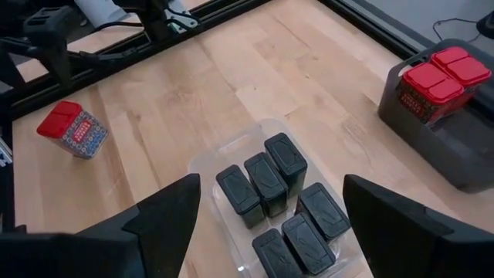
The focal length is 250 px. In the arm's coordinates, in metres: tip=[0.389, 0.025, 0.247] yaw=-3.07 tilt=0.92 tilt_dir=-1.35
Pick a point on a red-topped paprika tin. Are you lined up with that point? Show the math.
Red-topped paprika tin: at (69, 127)
Where the gripper would land, going straight down: (293, 243)
Error right in the picture: about -0.327 m
Error up in the picture: about 0.175 m
Picture right, in the arm's axes = (cos(yaw), sin(yaw)) = (cos(-3.07), sin(-3.07)) = (-0.997, -0.072)
Picture up, in the arm's axes = (-sin(yaw), cos(yaw)) = (0.072, -0.997)
Move = error right * picture right + error up * picture up = -0.327 * (-0.997, -0.072) + 0.175 * (0.072, -0.997) = (0.339, -0.151) m
Target = tip + move = (0.389, 0.025) + (0.339, -0.151) = (0.728, -0.126) m
Length of the move = sqrt(0.339^2 + (-0.151)^2) = 0.371 m
Lined up (within 0.02 m)? 0.371 >= 0.02, so no
